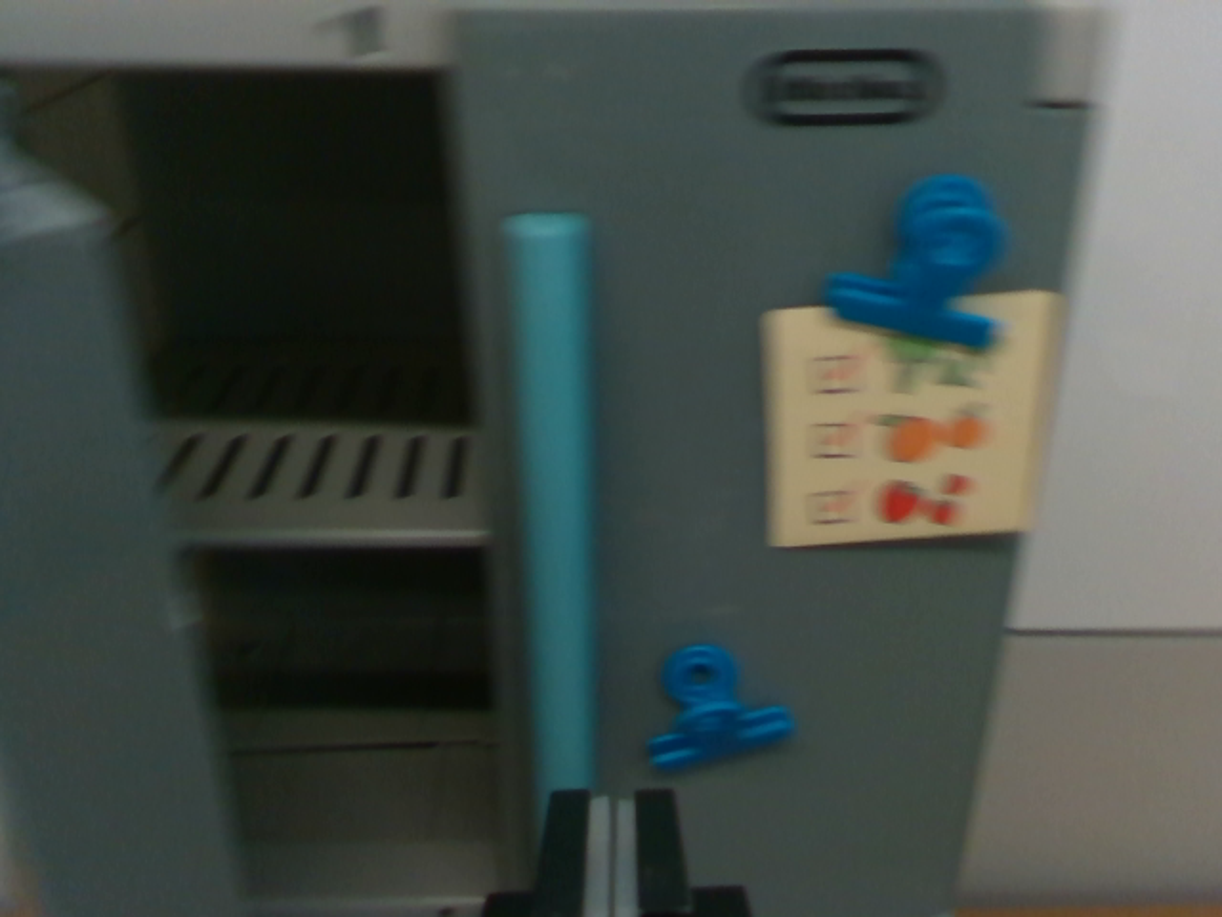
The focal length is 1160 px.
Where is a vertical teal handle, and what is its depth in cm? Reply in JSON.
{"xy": [550, 478], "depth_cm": 33.3}
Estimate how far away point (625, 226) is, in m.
0.319
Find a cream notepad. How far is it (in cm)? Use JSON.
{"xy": [907, 421], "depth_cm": 35.0}
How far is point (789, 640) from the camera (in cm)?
39.1
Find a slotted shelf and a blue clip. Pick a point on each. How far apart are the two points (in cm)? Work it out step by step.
Slotted shelf: pixel (316, 469), depth ≈ 42.2 cm
Blue clip: pixel (927, 268), depth ≈ 31.9 cm
Offset across the image ≈ 20.1 cm
Depth offset = 42.2 − 31.9 = 10.3 cm
Distance = √(offset across the image² + depth offset²) = √(20.1² + 10.3²) = 22.6 cm
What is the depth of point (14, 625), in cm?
24.2
